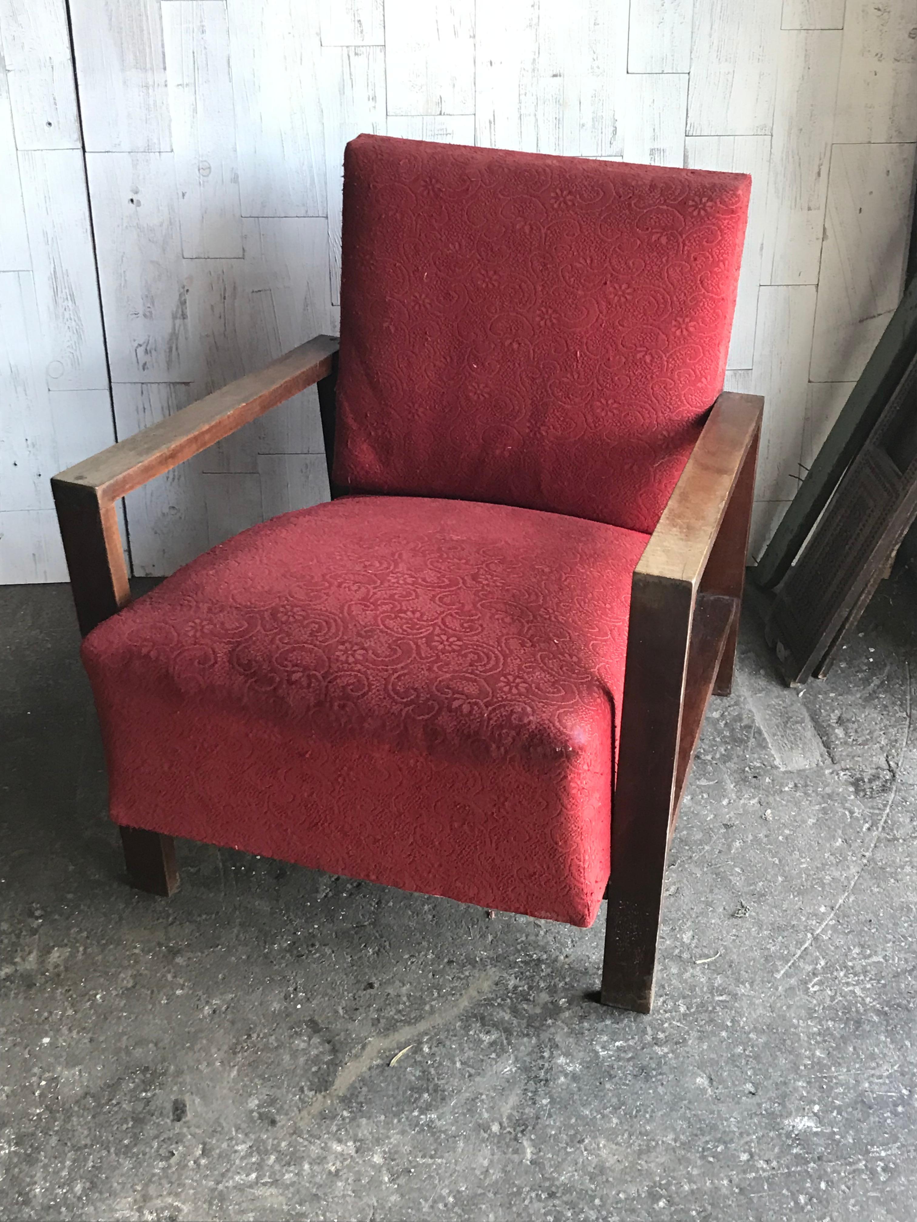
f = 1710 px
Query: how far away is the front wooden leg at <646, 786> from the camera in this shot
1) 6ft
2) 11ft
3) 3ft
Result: 1
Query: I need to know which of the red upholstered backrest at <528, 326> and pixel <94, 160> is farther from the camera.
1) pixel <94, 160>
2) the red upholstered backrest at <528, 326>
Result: 1
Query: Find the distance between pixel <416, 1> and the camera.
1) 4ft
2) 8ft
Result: 2
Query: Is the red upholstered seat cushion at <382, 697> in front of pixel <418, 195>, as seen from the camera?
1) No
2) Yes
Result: 2
